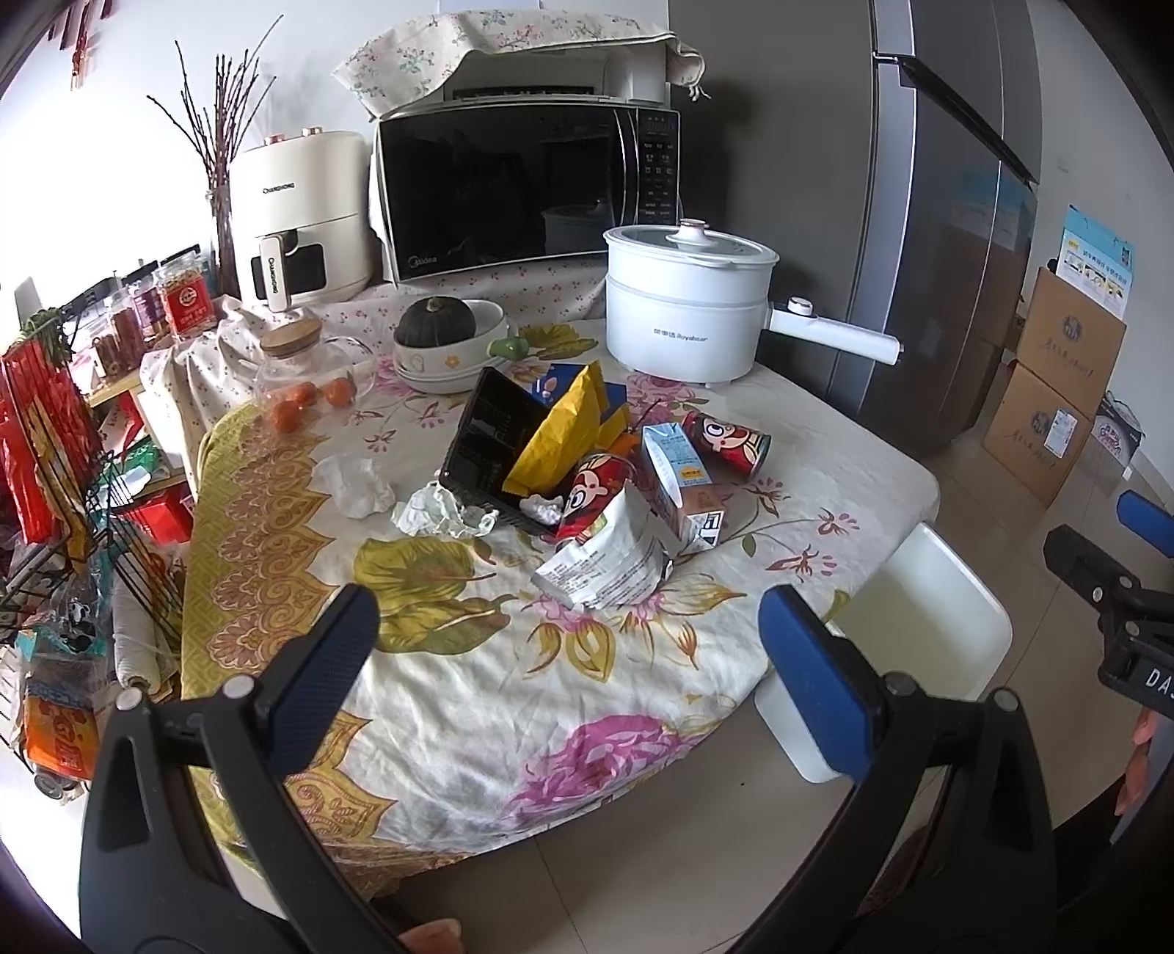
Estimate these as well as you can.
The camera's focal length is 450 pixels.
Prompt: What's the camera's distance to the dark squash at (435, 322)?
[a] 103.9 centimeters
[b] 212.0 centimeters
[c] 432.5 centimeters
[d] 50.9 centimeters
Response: d

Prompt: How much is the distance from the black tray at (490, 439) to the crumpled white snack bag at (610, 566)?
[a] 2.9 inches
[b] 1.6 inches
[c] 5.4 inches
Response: c

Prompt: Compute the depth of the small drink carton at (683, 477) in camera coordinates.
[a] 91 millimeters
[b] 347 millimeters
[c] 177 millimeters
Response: b

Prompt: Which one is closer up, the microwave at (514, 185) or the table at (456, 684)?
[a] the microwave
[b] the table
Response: b

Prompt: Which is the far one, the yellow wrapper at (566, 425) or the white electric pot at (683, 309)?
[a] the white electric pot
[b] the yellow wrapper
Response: a

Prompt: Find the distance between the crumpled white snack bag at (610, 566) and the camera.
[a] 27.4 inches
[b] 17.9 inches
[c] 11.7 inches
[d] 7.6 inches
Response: c

